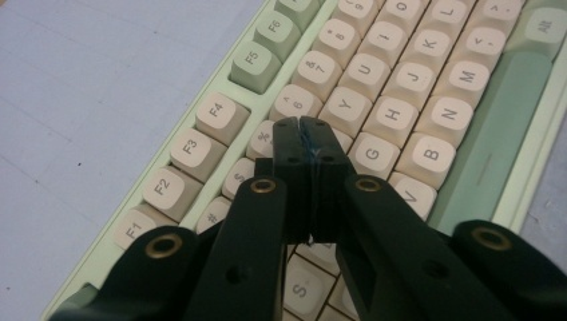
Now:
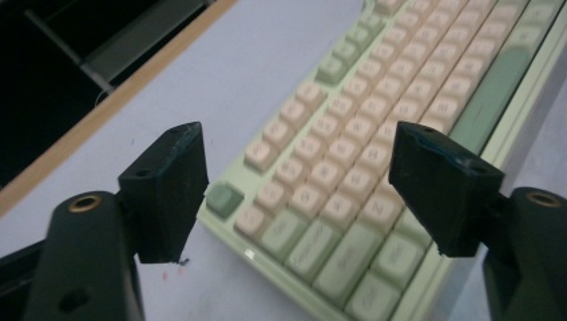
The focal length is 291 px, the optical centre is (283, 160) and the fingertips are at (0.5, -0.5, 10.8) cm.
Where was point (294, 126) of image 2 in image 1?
[197, 176]
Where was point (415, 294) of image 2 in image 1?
out of view
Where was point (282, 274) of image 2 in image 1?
out of view
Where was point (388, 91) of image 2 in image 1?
[345, 116]
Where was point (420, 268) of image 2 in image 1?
out of view
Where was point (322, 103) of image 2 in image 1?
[241, 132]
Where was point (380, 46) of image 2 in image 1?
[332, 23]
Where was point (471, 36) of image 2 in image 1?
[466, 17]
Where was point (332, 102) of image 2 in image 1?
[256, 134]
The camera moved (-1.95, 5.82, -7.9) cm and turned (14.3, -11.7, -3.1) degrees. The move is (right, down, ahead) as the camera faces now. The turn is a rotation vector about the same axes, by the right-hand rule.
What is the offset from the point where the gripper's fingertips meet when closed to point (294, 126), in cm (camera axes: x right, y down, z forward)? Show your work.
Match in image 1: (197, 176)
Lens distortion: small
With the camera's turn undone = (197, 176) rotated by (-14.3, 11.7, 3.1) degrees = (254, 246)
Shift in y = 246 - 126 = 120 px
Pixels from centre = 246 - 160 = 86 px
Depth = (focal length * move down - pixels from centre * move ahead) / shift = (291 * 5.82 - 86 * (-7.9)) / 120 = (1693.62 - (-679.4)) / 120 = 2373.02 / 120 = 19.8 cm
Right of the camera = (x - centre x) * depth / focal length = (294 - 283) * 19.8 / 291 = 0.7 cm
Down from the camera = (y - centre y) * depth / focal length = (126 - 160) * 19.8 / 291 = -2.3 cm
Offset = (right, down, depth) - fingertips = (0.7, -2.3, 19.8) - (0.5, -0.5, 10.8) = (0.2, -1.8, 9.0) cm
Between the fingers? no
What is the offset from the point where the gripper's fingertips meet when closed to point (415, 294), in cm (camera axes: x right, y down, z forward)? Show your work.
Match in image 1: out of view, so can't triangulate
Depth by eye ≈ 13.0 cm
Right of the camera = (x - centre x) * depth / focal length = (415 - 283) * 13.0 / 291 = 5.9 cm
Down from the camera = (y - centre y) * depth / focal length = (294 - 160) * 13.0 / 291 = 6.0 cm
Offset = (right, down, depth) - fingertips = (5.9, 6.0, 13.0) - (0.5, -0.5, 10.8) = (5.4, 6.5, 2.2) cm
Between the fingers? no
